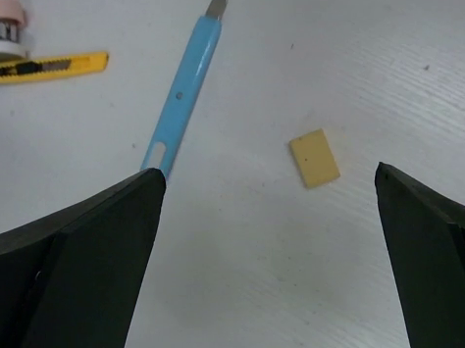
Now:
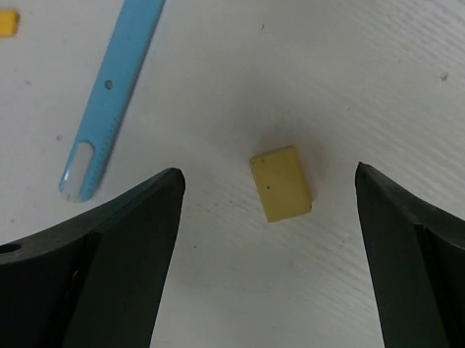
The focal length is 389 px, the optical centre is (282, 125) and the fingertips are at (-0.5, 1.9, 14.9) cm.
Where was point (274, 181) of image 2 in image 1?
[310, 155]
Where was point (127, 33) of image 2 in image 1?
[193, 58]
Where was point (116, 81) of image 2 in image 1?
[185, 93]
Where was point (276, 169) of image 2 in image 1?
[310, 145]
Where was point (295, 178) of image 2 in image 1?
[325, 152]
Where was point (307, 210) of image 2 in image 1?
[337, 176]
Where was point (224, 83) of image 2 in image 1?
[265, 88]
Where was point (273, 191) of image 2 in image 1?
[309, 162]
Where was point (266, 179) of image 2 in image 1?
[304, 153]
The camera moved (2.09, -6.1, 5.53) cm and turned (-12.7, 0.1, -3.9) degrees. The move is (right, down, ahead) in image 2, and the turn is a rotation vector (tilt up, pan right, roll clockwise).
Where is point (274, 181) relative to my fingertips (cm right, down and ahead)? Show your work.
Match in image 1: (310, 155)
Lens distortion: small
Without the rotation = (310, 155) rotated by (12.7, -0.1, 3.9) degrees = (310, 70)
Disparity in y = 70 - 181 = -111 px
Pixels from centre = 70 - 125 = -55 px
Depth = (focal length * move down - pixels from centre * move ahead) / disparity = (389 * (-6.1) - (-55) * 5.53) / (-111) = (-2372.9 - (-304.15)) / (-111) = -2068.75 / (-111) = 18.6 cm
Right of the camera = (x - centre x) * depth / focal length = (274 - 282) * 18.6 / 389 = -0.4 cm
Down from the camera = (y - centre y) * depth / focal length = (181 - 125) * 18.6 / 389 = 2.7 cm
Offset = (right, down, depth) - fingertips = (-0.4, 2.7, 18.6) - (-0.5, 1.9, 14.9) = (0.1, 0.8, 3.7) cm
Would closing now pinch that exact spot? no
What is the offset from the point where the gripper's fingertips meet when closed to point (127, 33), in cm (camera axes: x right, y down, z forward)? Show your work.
Match in image 1: (193, 58)
Lens distortion: small
Without the rotation = (193, 58) rotated by (12.7, -0.1, 3.9) degrees = (194, -42)
Disparity in y = -42 - 33 = -75 px
Pixels from centre = -42 - 125 = -167 px
Depth = (focal length * move down - pixels from centre * move ahead) / disparity = (389 * (-6.1) - (-167) * 5.53) / (-75) = (-2372.9 - (-923.51)) / (-75) = -1449.39 / (-75) = 19.3 cm
Right of the camera = (x - centre x) * depth / focal length = (127 - 282) * 19.3 / 389 = -7.7 cm
Down from the camera = (y - centre y) * depth / focal length = (33 - 125) * 19.3 / 389 = -4.6 cm
Offset = (right, down, depth) - fingertips = (-7.7, -4.6, 19.3) - (-0.5, 1.9, 14.9) = (-7.2, -6.5, 4.4) cm
Would closing now pinch that exact spot? no
